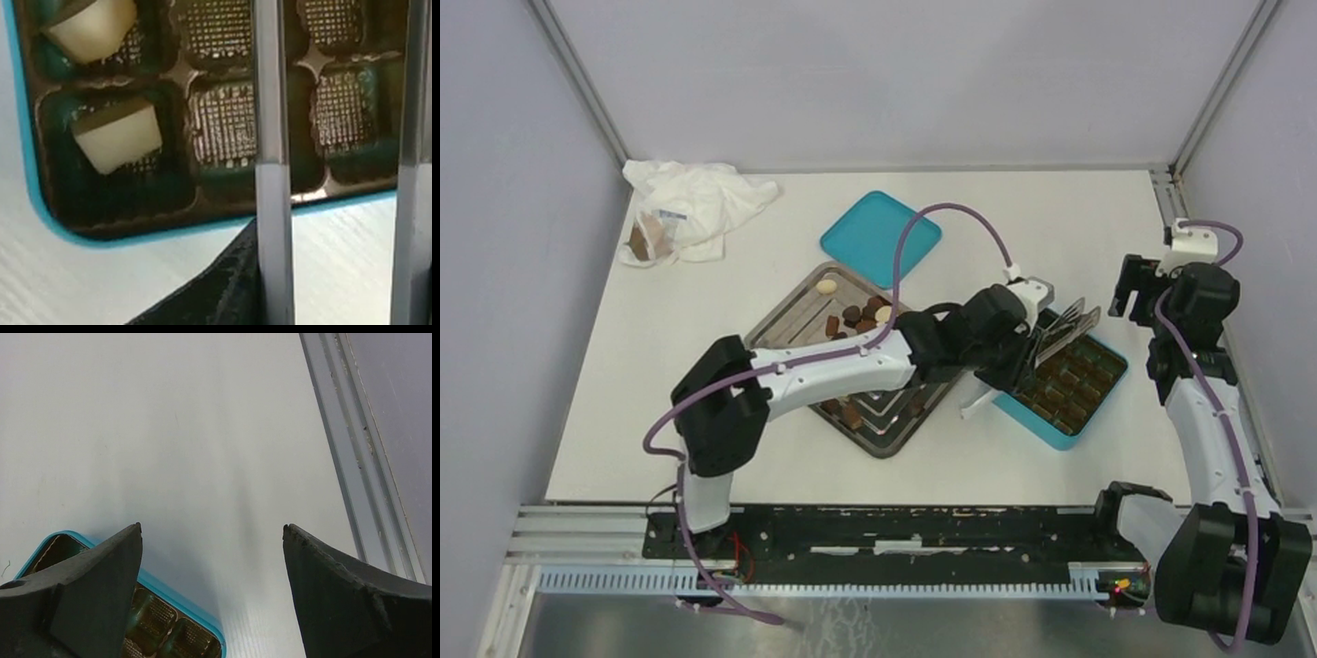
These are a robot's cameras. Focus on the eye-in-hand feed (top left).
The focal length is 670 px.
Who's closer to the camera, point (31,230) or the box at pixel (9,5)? the box at pixel (9,5)
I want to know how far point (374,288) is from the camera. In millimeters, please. about 283 millimeters
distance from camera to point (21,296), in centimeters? about 26 centimeters
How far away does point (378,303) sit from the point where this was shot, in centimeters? about 28 centimeters
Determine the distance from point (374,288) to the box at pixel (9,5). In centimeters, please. about 18 centimeters
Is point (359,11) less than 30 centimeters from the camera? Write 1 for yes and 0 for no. 1
